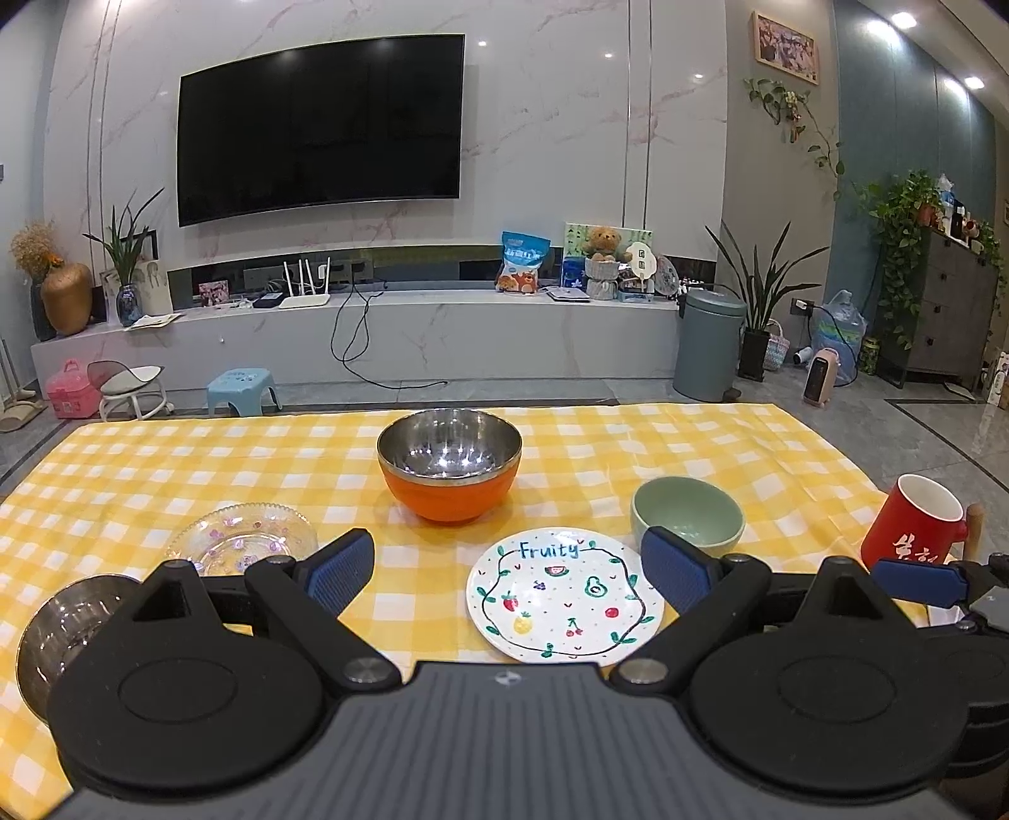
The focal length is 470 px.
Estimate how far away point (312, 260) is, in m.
1.721
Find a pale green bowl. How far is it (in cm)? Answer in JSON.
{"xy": [702, 513], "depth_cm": 39.2}
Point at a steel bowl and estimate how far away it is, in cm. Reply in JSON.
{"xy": [467, 451], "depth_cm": 44.9}
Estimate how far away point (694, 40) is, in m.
1.439
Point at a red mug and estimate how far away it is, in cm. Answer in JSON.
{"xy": [905, 539], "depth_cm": 28.9}
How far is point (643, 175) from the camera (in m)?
1.732
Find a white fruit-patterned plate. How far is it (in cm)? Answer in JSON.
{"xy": [552, 593], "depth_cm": 34.0}
